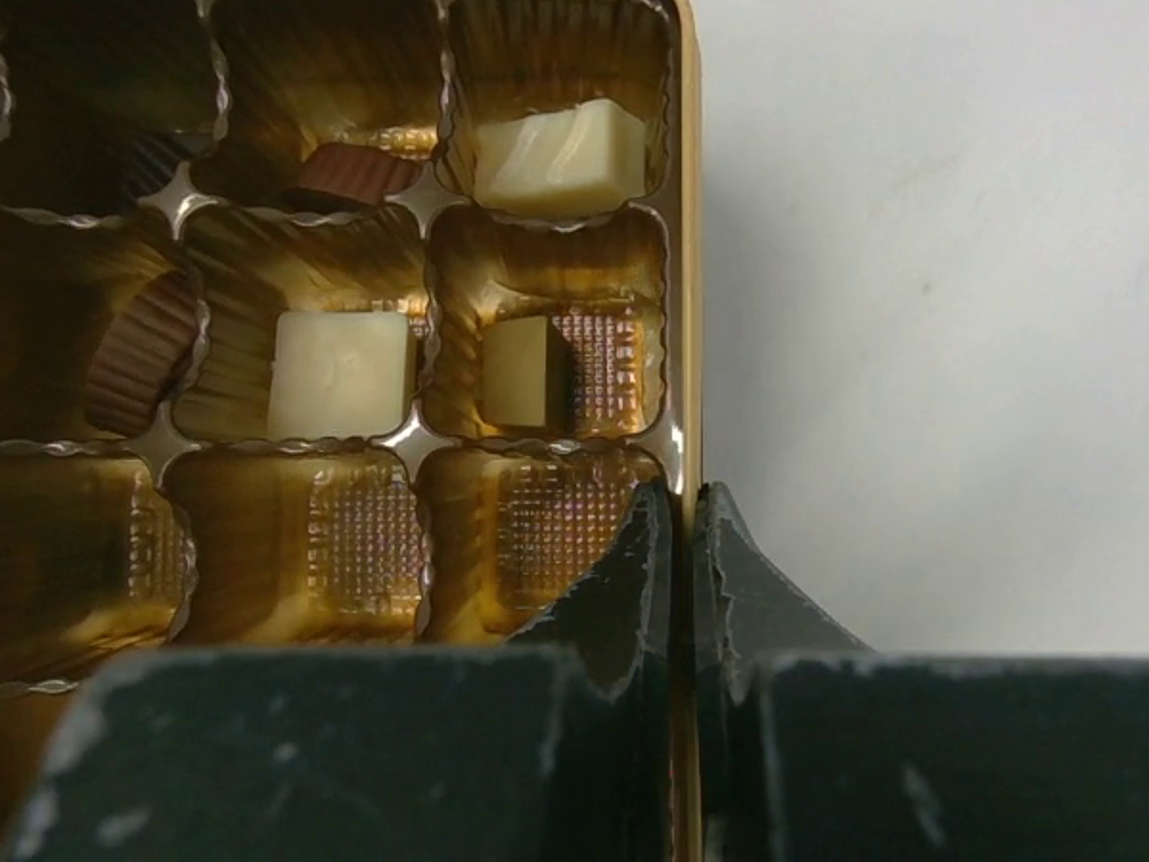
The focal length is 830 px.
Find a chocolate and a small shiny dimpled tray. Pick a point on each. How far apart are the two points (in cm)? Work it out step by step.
Chocolate: pixel (142, 353), depth ≈ 16.9 cm
Small shiny dimpled tray: pixel (127, 94), depth ≈ 17.1 cm
Gap in the image plane ≈ 5.4 cm
Depth gap = 17.1 - 16.9 = 0.2 cm
Straight-line distance = √(gap in the image plane² + depth gap²) = √(5.4² + 0.2²) = 5.4 cm
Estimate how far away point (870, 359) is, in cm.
23.4
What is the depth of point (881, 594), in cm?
22.7
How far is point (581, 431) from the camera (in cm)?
18.4
